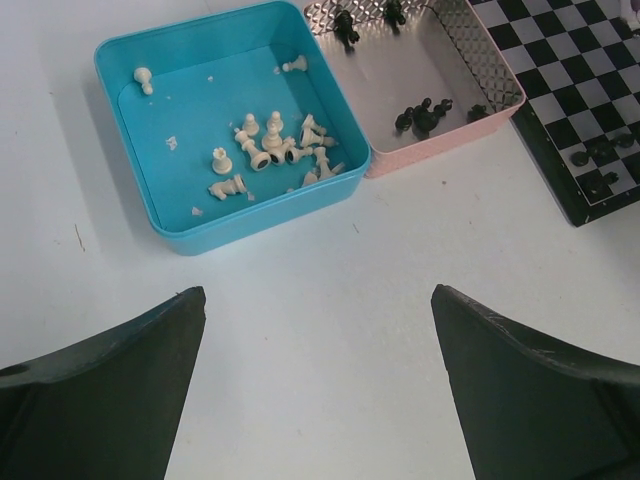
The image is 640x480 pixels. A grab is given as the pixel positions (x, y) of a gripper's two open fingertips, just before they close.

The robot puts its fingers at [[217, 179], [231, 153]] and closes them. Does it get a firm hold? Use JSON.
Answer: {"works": true}

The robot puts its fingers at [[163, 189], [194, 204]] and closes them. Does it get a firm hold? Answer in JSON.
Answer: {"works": false, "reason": "misses"}

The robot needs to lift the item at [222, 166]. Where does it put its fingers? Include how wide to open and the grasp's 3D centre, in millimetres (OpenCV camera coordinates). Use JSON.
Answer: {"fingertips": [[218, 143], [226, 187]], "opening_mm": 45, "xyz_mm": [-92, -71, 356]}

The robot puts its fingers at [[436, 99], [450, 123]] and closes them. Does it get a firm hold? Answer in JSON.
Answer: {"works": true}

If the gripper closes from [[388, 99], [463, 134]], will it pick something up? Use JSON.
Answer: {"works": false, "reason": "blocked"}

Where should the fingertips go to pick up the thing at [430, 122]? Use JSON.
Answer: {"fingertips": [[390, 119], [458, 113]]}

